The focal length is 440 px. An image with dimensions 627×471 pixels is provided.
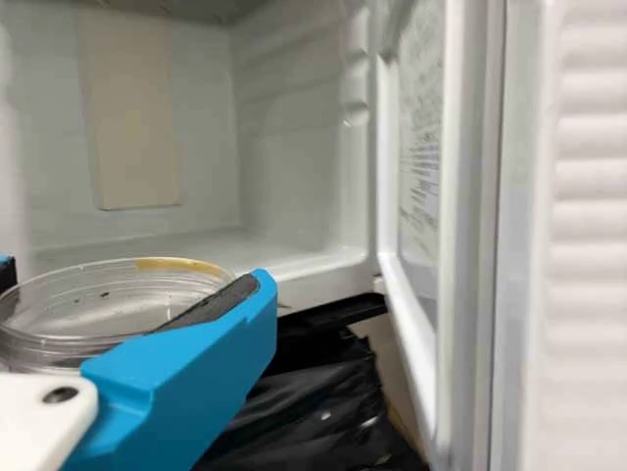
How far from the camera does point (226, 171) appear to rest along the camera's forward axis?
0.579m

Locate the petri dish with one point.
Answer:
(98, 302)
